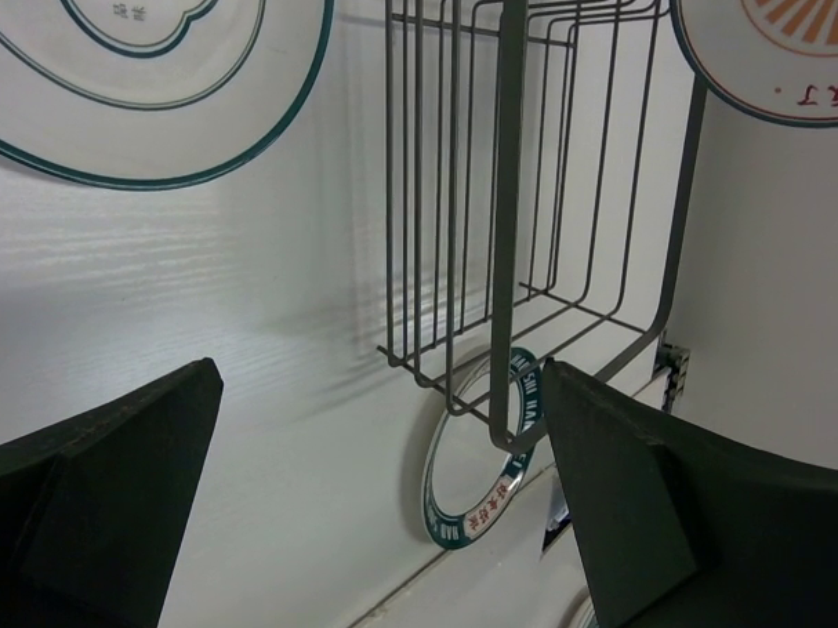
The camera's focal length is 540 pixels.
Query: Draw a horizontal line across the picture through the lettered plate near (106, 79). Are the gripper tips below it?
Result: Yes
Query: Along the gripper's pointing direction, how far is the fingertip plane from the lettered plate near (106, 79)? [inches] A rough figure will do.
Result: Approx. 4 inches
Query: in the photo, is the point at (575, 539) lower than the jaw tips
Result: Yes
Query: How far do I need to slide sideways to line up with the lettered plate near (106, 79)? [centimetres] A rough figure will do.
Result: 10 centimetres left
